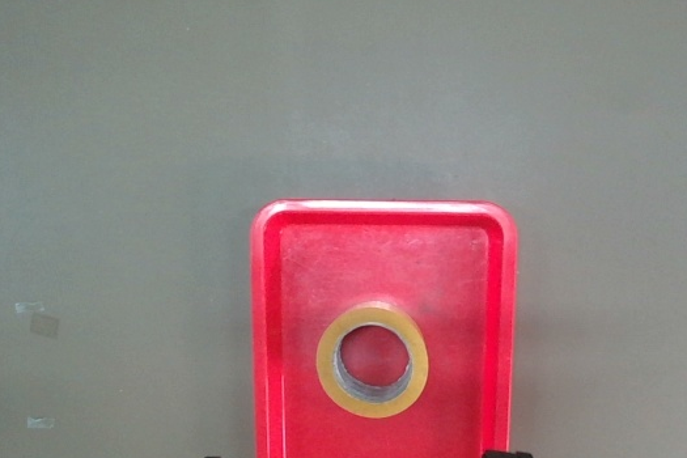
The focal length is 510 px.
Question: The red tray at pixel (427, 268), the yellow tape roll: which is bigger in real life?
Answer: The red tray.

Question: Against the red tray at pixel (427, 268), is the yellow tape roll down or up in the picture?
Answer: Down.

